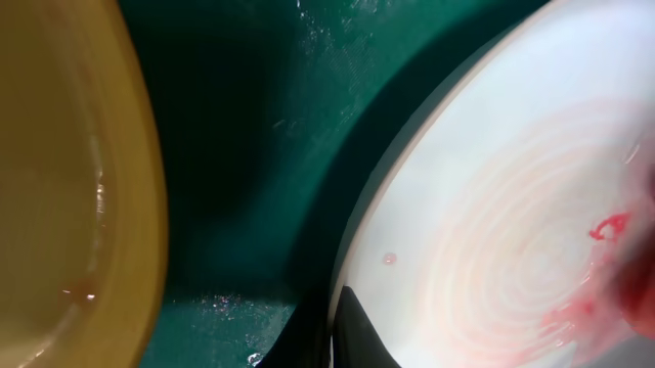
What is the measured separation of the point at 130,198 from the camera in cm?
7.2

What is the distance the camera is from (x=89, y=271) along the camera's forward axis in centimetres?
7.4

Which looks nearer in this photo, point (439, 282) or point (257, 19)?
point (257, 19)

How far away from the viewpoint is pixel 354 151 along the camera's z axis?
8.3cm

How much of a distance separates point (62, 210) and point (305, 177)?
52mm

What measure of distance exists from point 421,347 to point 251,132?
0.093m

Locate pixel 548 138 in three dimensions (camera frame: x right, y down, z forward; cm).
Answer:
(6.7, -1.4, 10.2)

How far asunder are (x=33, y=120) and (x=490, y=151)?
10.8 centimetres

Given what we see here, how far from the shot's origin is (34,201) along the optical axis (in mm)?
67

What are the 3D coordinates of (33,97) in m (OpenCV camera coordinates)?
(-0.056, -0.016, 0.062)

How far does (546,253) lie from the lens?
0.120 m

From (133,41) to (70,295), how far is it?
59 mm

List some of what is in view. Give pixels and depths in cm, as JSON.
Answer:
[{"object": "small red fleck", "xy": [609, 227], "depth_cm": 12.5}]

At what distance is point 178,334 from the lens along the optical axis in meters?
0.091

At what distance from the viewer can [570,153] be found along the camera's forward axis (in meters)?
0.106

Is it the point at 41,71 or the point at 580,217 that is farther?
the point at 580,217

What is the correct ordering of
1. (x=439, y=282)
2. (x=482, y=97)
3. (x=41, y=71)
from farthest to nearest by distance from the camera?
1. (x=439, y=282)
2. (x=482, y=97)
3. (x=41, y=71)

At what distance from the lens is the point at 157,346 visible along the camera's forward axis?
0.091 metres
